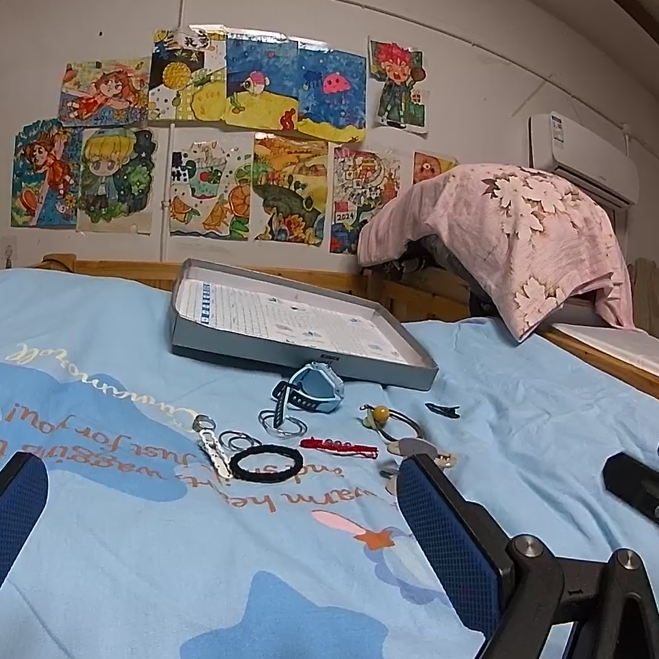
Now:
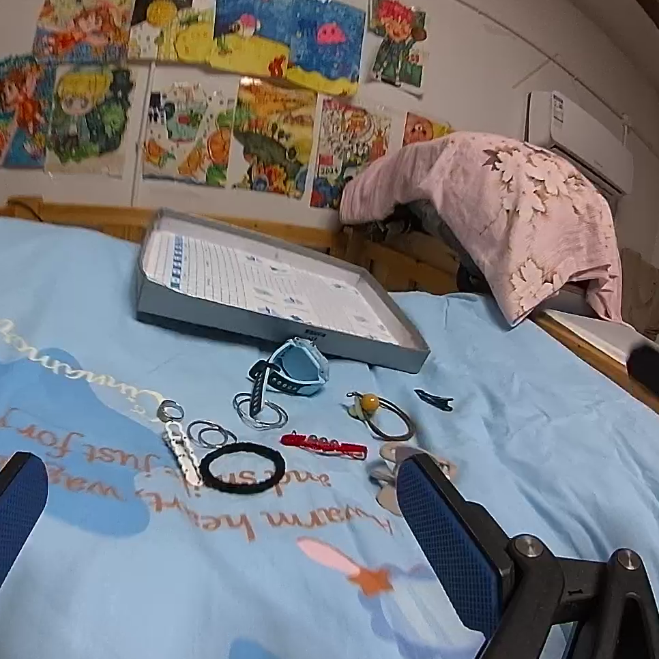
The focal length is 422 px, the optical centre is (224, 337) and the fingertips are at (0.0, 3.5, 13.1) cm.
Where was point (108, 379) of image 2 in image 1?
[149, 399]
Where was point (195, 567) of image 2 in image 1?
[223, 525]
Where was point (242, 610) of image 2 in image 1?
[263, 556]
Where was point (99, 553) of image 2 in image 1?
[144, 513]
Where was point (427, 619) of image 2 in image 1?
[425, 570]
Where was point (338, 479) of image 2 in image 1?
[351, 472]
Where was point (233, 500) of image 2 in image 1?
[258, 486]
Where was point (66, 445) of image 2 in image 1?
[116, 443]
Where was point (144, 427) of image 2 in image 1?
[181, 435]
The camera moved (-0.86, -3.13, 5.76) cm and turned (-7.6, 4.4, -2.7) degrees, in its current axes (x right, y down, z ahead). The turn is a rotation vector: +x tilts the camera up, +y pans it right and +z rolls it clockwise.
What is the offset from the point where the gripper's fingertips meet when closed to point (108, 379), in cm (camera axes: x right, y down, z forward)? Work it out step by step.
In image 1: (149, 399)
Lens distortion: small
Corrected for the turn = (149, 399) rotated by (7.6, -4.4, 2.7) degrees = (114, 339)
Shift in y = 339 − 379 = -40 px
Pixels from centre = 339 − 337 = 2 px
Depth = (focal length × move down − pixels from centre × move ahead) / shift = (422 × (-3.13) − 2 × 5.76) / (-40) = (-1320.86 − 11.52) / (-40) = -1332.38 / (-40) = 33.3 cm
Right of the camera ≈ -9.3 cm
Down from the camera ≈ 3.4 cm
From the fingertips = (right, down, depth) − fingertips = (-9.3, 3.4, 33.3) − (0.0, 3.5, 13.1) = (-9.3, -0.1, 20.2) cm
Would closing now pinch that exact spot? no
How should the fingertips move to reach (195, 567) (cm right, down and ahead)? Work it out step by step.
In image 1: (223, 525)
Lens distortion: too large to triangulate
Depth ≈ 17.6 cm
Right of the camera ≈ -1.3 cm
Down from the camera ≈ 10.7 cm
From the fingertips = (right, down, depth) − fingertips = (-1.3, 10.7, 17.6) − (0.0, 3.5, 13.1) = (-1.3, 7.2, 4.5) cm
Would closing now pinch that exact spot? no
